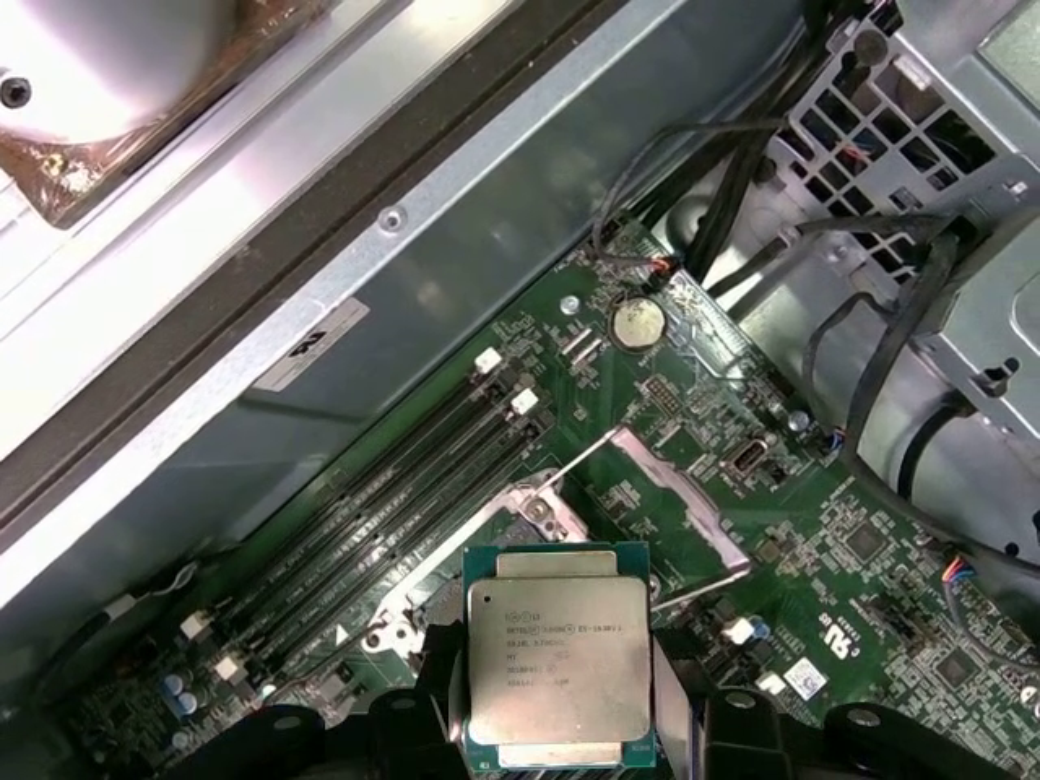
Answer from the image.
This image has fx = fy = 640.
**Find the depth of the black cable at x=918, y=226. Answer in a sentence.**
It's about 0.220 m away.

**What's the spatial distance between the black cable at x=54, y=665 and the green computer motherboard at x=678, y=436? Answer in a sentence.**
I'd say 0.226 m.

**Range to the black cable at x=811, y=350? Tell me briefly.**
Roughly 0.266 m.

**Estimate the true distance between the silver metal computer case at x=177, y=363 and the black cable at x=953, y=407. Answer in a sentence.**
It's about 0.277 m.

